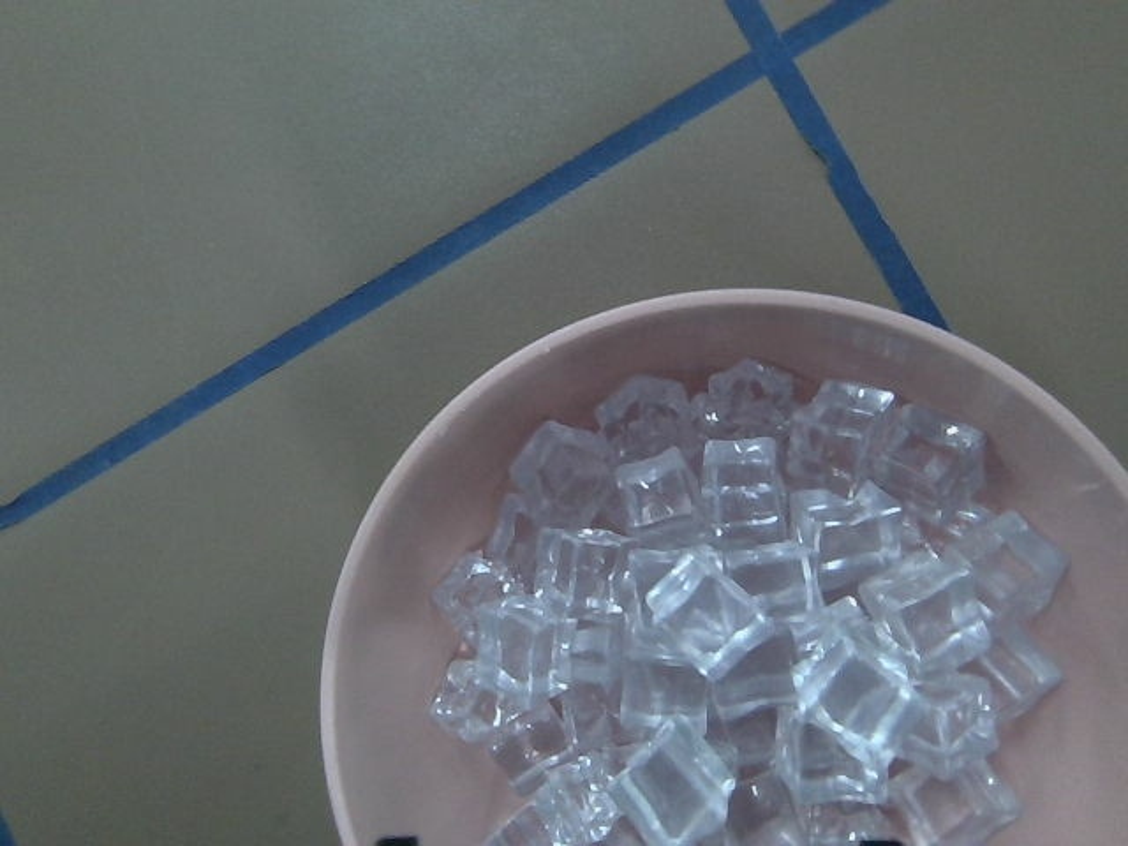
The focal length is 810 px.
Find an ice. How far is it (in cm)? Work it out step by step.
Pixel: (964, 809)
Opposite edges: (899, 810), (1016, 797)
Apparent size = sqrt((1016 - 899)^2 + (810 - 797)^2) = 118 px
Physical size: about 3.2 cm
Distance = focal length * physical size / apparent size = 810 * 3.2 / 118 = 22.0 cm
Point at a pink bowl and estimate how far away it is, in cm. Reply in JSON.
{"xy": [400, 776], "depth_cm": 22.2}
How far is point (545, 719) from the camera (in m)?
0.239
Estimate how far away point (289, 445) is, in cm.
30.9
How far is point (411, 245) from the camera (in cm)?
30.1
